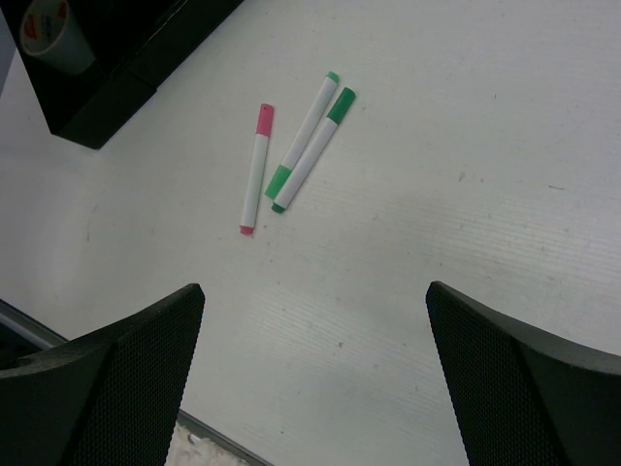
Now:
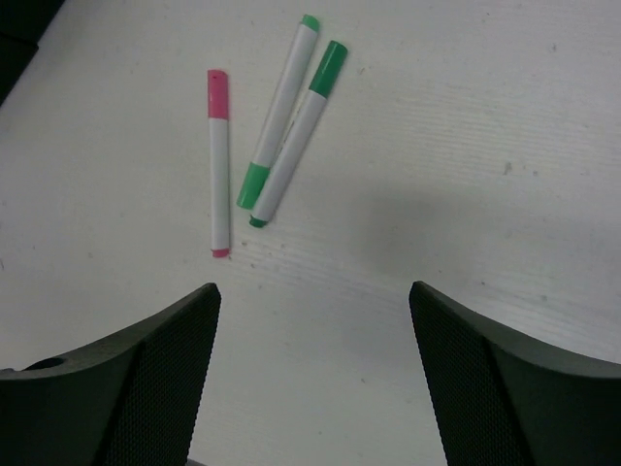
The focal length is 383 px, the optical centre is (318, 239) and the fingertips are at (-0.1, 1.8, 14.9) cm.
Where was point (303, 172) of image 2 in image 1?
[315, 174]
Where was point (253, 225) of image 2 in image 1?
[274, 210]
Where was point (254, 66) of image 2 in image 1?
[293, 103]
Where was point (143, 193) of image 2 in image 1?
[200, 187]
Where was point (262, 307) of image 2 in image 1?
[270, 277]
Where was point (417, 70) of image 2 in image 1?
[401, 109]
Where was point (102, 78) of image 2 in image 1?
[191, 110]
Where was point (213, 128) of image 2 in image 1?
[258, 141]
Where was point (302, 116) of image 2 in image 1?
[319, 133]
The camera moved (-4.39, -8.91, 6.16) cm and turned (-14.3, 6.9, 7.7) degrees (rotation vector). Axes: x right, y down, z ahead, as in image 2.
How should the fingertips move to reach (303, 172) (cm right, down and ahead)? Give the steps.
In image 1: (315, 174)
Lens distortion: small
With the camera's turn undone = (315, 174) rotated by (14.3, -6.9, -7.7) degrees = (250, 72)
Disparity in y = 72 - 172 = -100 px
Pixels from centre = 72 - 239 = -167 px
Depth = (focal length · move down - pixels from centre · move ahead) / disparity = (383 · (-8.91) - (-167) · 6.16) / (-100) = (-3412.53 - (-1028.72)) / (-100) = -2383.81 / (-100) = 23.8 cm
Right of the camera = (x - centre x) · depth / focal length = (303 - 318) · 23.8 / 383 = -0.9 cm
Down from the camera = (y - centre y) · depth / focal length = (172 - 239) · 23.8 / 383 = -4.2 cm
Offset = (right, down, depth) - fingertips = (-0.9, -4.2, 23.8) - (-0.1, 1.8, 14.9) = (-0.8, -6.0, 8.9) cm
Would closing now pinch that exact spot? no
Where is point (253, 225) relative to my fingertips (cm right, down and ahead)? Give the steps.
In image 1: (274, 210)
Lens distortion: small
With the camera's turn undone = (274, 210) rotated by (14.3, -6.9, -7.7) degrees = (212, 118)
Disparity in y = 118 - 225 = -107 px
Pixels from centre = 118 - 239 = -121 px
Depth = (focal length · move down - pixels from centre · move ahead) / disparity = (383 · (-8.91) - (-121) · 6.16) / (-107) = (-3412.53 - (-745.36)) / (-107) = -2667.17 / (-107) = 24.9 cm
Right of the camera = (x - centre x) · depth / focal length = (253 - 318) · 24.9 / 383 = -4.2 cm
Down from the camera = (y - centre y) · depth / focal length = (225 - 239) · 24.9 / 383 = -0.9 cm
Offset = (right, down, depth) - fingertips = (-4.2, -0.9, 24.9) - (-0.1, 1.8, 14.9) = (-4.1, -2.7, 10.0) cm
Would closing now pinch that exact spot? no
